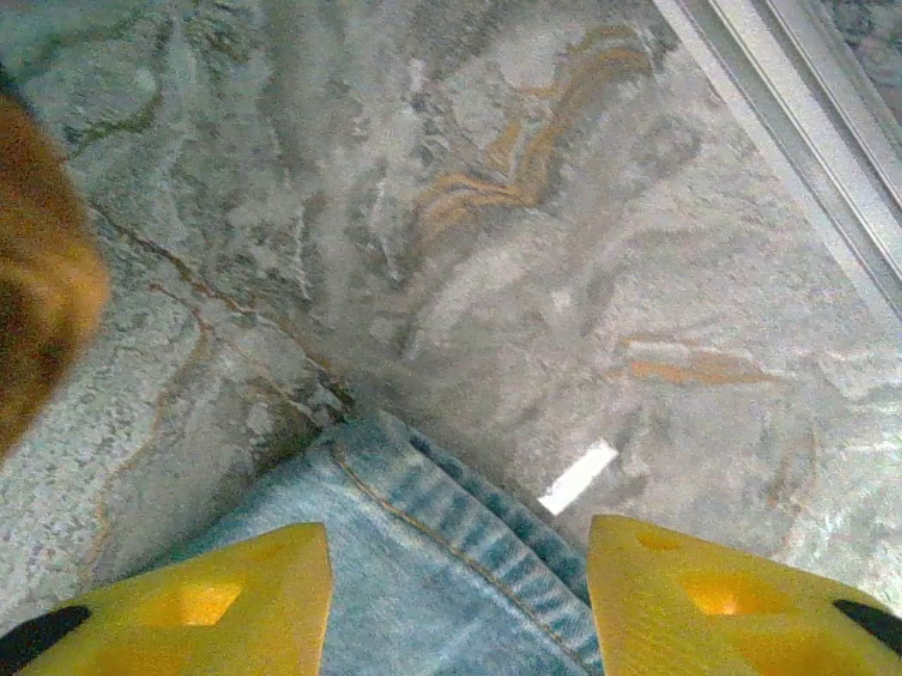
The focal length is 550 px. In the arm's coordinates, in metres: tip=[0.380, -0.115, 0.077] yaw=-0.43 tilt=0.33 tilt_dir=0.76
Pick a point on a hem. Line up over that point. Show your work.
Hem: pixel (465, 523)
Where the gripper would land: (429, 440)
Error right in the picture ≈ 0.010 m
Error up in the picture ≈ -0.024 m
Picture right, in the arm's axes = (cos(yaw), sin(yaw)) = (cos(-0.43), sin(-0.43)) = (0.909, -0.417)
Picture up, in the arm's axes = (-sin(yaw), cos(yaw)) = (0.417, 0.909)
Move = error right · picture right + error up · picture up = 0.010 · (0.909, -0.417) + (-0.024) · (0.417, 0.909) = (-0.001, -0.026) m
New position = tip + move = (0.380, -0.115) + (-0.001, -0.026) = (0.379, -0.141) m
Distance to move = √((-0.001)² + (-0.026)²) = 0.026 m
Lined up already (within 0.02 m)? 0.026 ≥ 0.02, so no
